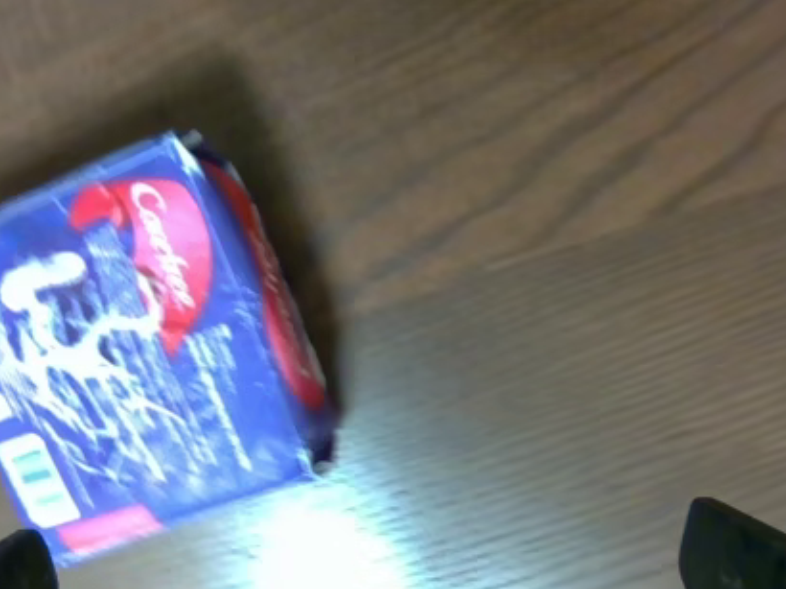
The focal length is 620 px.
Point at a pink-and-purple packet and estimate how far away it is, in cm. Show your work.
Pixel: (100, 300)
Edge pixels: (50, 185), (199, 512)
Apparent size = √((199 − 50)² + (512 − 185)²) = 359 px
Actual size ≈ 12.0 cm
Depth = focal length × actual size / apparent size = 620 × 12.0 / 359 = 20.7 cm
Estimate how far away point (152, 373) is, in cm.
20.5
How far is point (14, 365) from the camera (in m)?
0.210
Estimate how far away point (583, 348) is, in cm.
24.9
